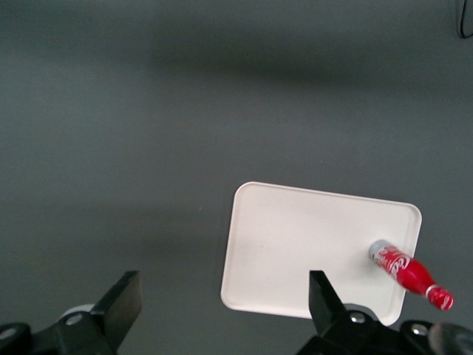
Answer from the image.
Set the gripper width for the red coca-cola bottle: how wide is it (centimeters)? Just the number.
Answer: 4.8
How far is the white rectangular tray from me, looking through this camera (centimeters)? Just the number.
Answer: 57.4
